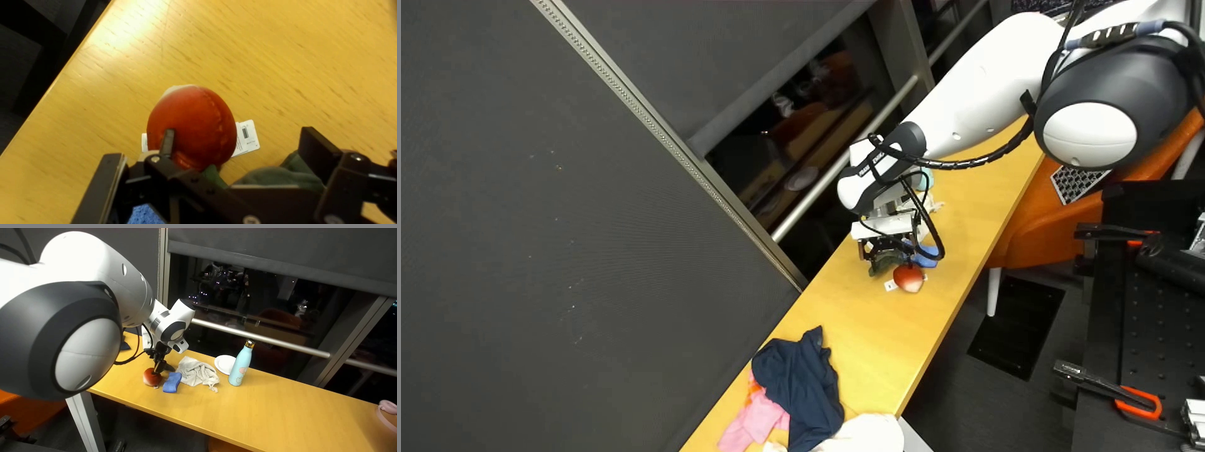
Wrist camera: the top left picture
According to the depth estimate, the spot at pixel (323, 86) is 25.4 cm from the camera.
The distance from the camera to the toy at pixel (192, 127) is 16.0 cm.
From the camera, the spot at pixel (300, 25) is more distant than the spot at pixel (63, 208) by 3.3 cm.
